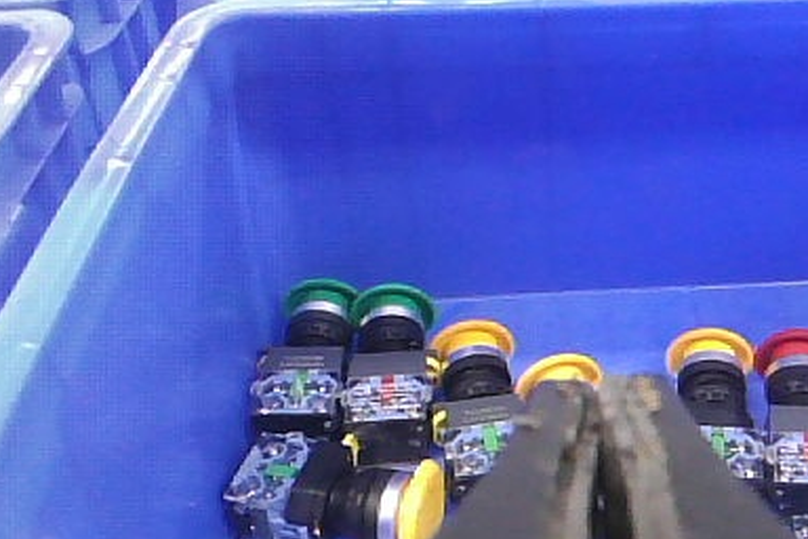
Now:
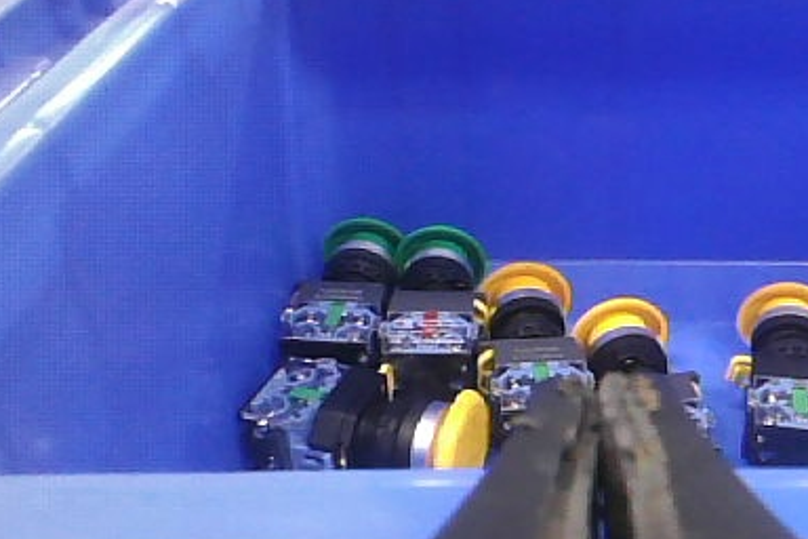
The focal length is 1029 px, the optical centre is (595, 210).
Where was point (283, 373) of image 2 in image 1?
[257, 450]
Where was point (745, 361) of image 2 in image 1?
hidden
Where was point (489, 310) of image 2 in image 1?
[441, 365]
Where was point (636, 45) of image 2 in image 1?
[565, 110]
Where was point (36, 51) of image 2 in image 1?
[4, 189]
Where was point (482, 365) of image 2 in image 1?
[437, 424]
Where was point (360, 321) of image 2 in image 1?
[323, 388]
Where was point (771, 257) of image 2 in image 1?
[698, 282]
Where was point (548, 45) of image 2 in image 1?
[482, 114]
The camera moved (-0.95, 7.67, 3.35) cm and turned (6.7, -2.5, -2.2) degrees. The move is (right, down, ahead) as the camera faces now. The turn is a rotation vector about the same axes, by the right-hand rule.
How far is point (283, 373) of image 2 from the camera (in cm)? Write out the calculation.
Match in image 1: (257, 450)
Lens distortion: small
With the camera's turn undone = (257, 450) rotated by (-6.7, 2.5, 2.2) degrees = (284, 564)
Disparity in y = 564 - 373 = 191 px
Pixels from centre = 564 - 210 = 354 px
Depth = (focal length · move down - pixels from centre · move ahead) / disparity = (1029 · 7.67 - 354 · 3.35) / 191 = (7892.43 - 1185.9) / 191 = 6706.53 / 191 = 35.1 cm
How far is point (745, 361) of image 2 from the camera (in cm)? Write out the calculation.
Match in image 1: hidden, so can't triangulate
Depth by eye ≈ 38.6 cm
